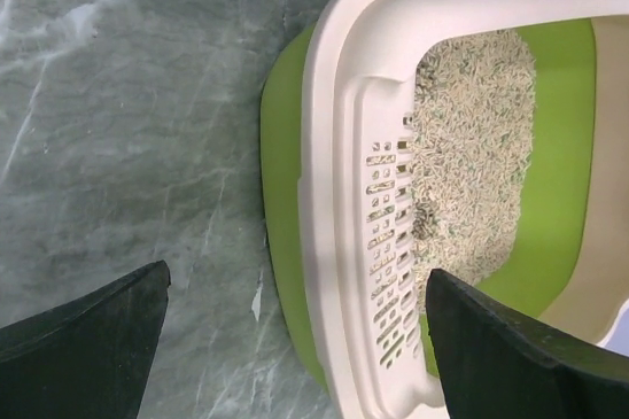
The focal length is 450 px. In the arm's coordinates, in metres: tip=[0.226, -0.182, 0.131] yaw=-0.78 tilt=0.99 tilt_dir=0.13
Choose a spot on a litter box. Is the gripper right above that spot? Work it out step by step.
Litter box: pixel (589, 255)
Going straight down, the gripper lands at: (147, 226)
Error right in the image ~ 0.394 m
Error up in the image ~ -0.059 m
Image right, in the arm's axes = (cos(yaw), sin(yaw)) = (cos(-0.78), sin(-0.78)) = (0.711, -0.703)
Image up, in the arm's axes = (-sin(yaw), cos(yaw)) = (0.703, 0.711)
Move = error right * image right + error up * image up = 0.394 * (0.711, -0.703) + (-0.059) * (0.703, 0.711) = (0.239, -0.319) m
Target = tip + move = (0.226, -0.182) + (0.239, -0.319) = (0.465, -0.501) m
Length of the move = sqrt(0.239**2 + (-0.319)**2) = 0.399 m
Lined up (within 0.02 m)? 0.399 >= 0.02, so no
